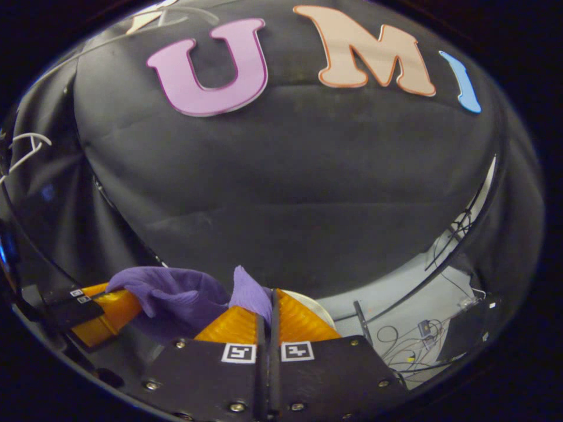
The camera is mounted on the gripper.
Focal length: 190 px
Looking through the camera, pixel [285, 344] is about six centimetres away.
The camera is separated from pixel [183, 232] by fifty-six centimetres.
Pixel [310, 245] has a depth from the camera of fifty-nine centimetres.
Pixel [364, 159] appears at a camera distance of forty-one centimetres.
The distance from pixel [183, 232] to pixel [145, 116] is forty-three centimetres.
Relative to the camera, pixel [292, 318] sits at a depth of ten centimetres.
